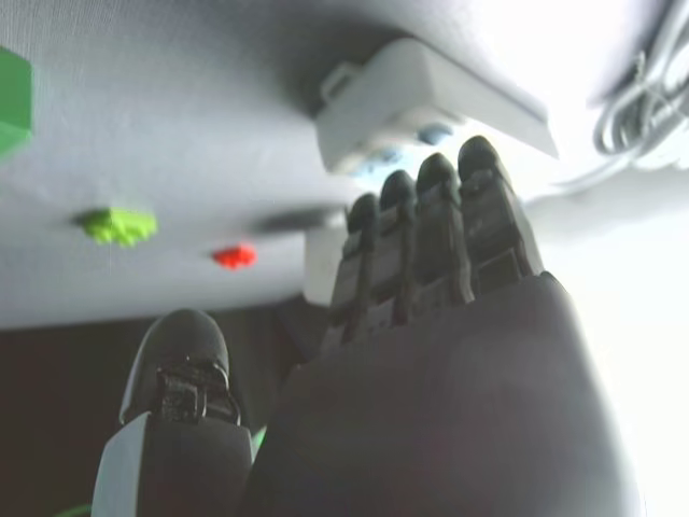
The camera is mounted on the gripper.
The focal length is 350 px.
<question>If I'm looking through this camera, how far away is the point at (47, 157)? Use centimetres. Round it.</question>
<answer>16 centimetres.</answer>
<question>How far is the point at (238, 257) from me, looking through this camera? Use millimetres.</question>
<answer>349 millimetres.</answer>
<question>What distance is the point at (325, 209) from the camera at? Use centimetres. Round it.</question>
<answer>30 centimetres.</answer>
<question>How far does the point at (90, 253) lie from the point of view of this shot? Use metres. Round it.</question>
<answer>0.28 metres.</answer>
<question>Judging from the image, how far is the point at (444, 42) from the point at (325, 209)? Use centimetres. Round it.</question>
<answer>18 centimetres.</answer>
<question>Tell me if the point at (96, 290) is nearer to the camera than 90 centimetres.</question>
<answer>Yes.</answer>
